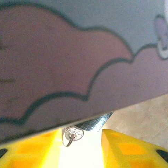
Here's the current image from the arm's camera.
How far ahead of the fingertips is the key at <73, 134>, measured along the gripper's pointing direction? about 17 millimeters
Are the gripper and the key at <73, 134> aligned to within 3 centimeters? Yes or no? yes
